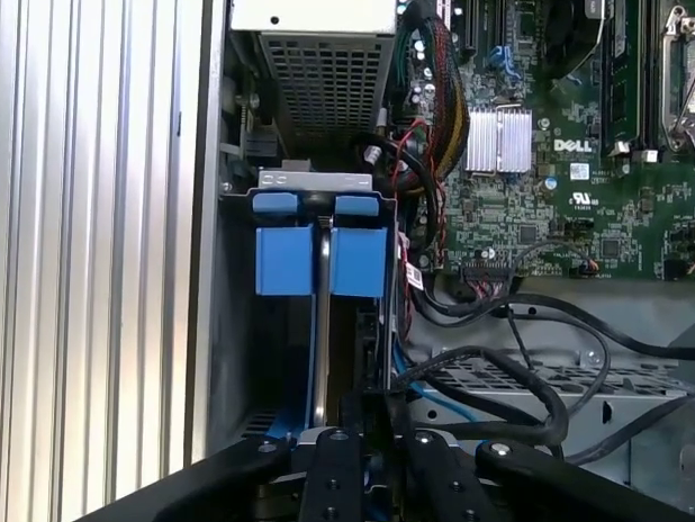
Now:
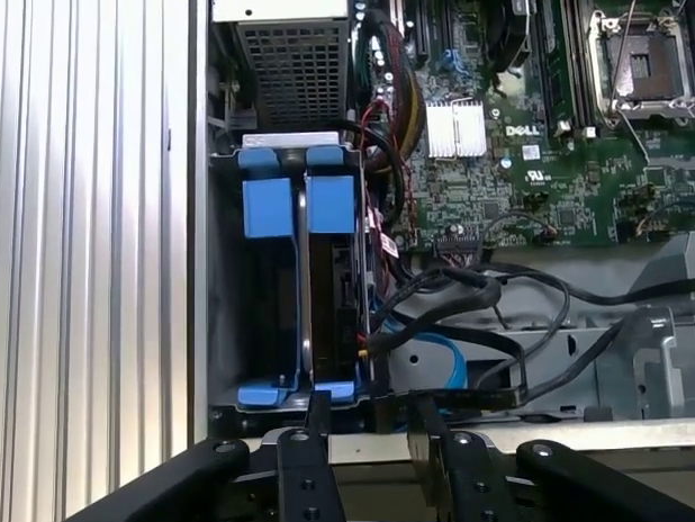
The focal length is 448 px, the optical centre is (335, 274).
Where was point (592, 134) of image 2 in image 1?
[653, 158]
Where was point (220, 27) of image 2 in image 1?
[240, 35]
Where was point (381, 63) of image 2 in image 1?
[421, 57]
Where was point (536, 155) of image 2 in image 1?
[585, 175]
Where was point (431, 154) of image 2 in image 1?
[468, 167]
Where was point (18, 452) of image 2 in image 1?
[13, 451]
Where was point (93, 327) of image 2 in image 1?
[92, 328]
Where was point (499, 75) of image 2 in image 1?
[555, 81]
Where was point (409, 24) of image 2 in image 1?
[458, 11]
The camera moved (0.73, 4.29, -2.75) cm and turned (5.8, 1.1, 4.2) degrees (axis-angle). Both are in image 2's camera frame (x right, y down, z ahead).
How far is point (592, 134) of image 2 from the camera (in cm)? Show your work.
Same point in image 1: (653, 158)
Lens distortion: small
With the camera's turn undone = (653, 158) rotated by (-5.8, -1.1, -4.2) degrees = (626, 185)
Parallax in y = 185 - 134 = 51 px
Pixels from centre = 185 - 274 = -89 px
Depth = (focal length * move down - pixels from centre * move ahead) / parallax = (448 * 4.29 - (-89) * (-2.75)) / 51 = (1921.92 - 244.75) / 51 = 1677.17 / 51 = 32.9 cm
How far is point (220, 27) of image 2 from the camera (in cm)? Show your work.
Same point in image 1: (240, 35)
Lens distortion: small
With the camera's turn undone = (240, 35) rotated by (-5.8, -1.1, -4.2) degrees = (221, 97)
Parallax in y = 97 - 27 = 70 px
Pixels from centre = 97 - 274 = -177 px
Depth = (focal length * move down - pixels from centre * move ahead) / parallax = (448 * 4.29 - (-177) * (-2.75)) / 70 = (1921.92 - 486.75) / 70 = 1435.17 / 70 = 20.5 cm
